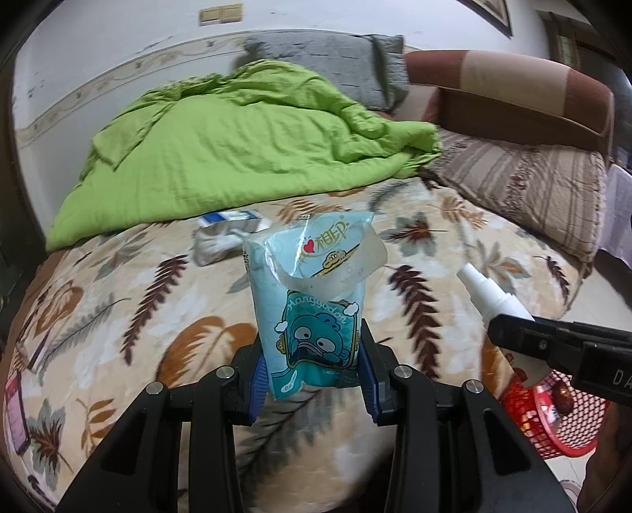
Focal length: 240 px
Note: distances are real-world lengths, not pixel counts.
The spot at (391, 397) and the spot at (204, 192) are 57 centimetres apart.
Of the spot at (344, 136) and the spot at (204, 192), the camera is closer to the spot at (204, 192).
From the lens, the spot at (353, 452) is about 16 centimetres away.
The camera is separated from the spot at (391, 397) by 7 centimetres.
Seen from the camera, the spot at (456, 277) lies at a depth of 32 centimetres.
